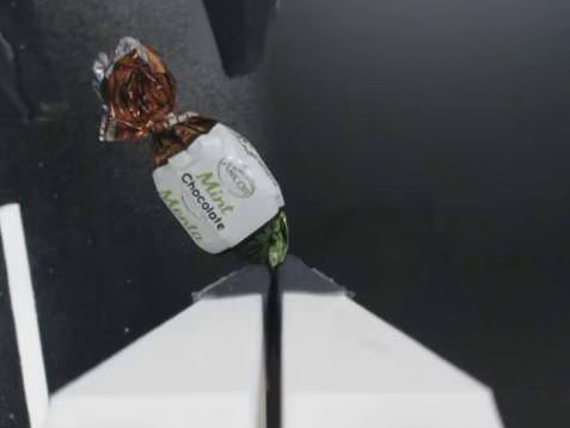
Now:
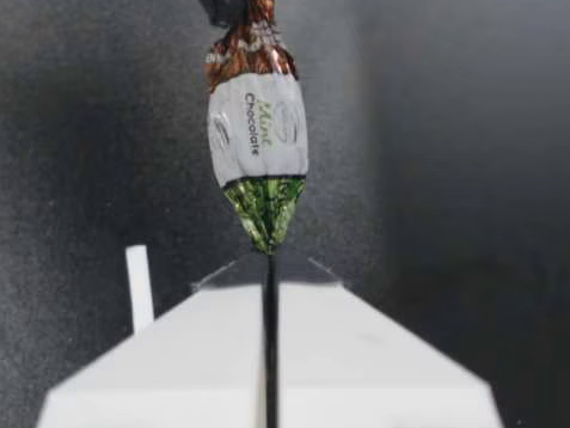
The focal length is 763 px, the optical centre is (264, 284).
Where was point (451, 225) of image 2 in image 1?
[334, 176]
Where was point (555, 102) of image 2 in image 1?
[440, 45]
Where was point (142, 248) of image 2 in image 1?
[13, 211]
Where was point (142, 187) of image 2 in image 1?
[10, 146]
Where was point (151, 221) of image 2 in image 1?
[21, 183]
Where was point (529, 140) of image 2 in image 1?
[414, 86]
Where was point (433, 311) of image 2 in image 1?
[316, 265]
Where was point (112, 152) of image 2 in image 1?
out of view
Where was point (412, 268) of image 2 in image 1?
[296, 222]
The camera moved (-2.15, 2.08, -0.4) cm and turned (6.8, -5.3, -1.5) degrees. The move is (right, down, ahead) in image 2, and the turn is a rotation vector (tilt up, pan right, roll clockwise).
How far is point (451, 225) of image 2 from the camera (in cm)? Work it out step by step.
In image 1: (334, 176)
Lens distortion: small
With the camera's turn undone = (334, 176) rotated by (-6.8, 5.3, 1.5) degrees = (407, 269)
Parallax in x = 407 − 451 = -44 px
Pixels from centre = 407 − 264 = 143 px
Depth = (focal length × move right − pixels from centre × move ahead) ÷ parallax = (763 × (-2.15) − 143 × (-0.4)) ÷ (-44) = (-1640.45 − (-57.2)) ÷ (-44) = -1583.25 ÷ (-44) = 36.0 cm
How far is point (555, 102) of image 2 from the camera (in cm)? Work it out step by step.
In image 1: (440, 45)
Lens distortion: small
With the camera's turn undone = (440, 45) rotated by (-6.8, 5.3, 1.5) degrees = (515, 142)
Parallax in x = 515 − 555 = -40 px
Pixels from centre = 515 − 264 = 251 px
Depth = (focal length × move right − pixels from centre × move ahead) ÷ parallax = (763 × (-2.15) − 251 × (-0.4)) ÷ (-40) = (-1640.45 − (-100.4)) ÷ (-40) = -1540.05 ÷ (-40) = 38.5 cm
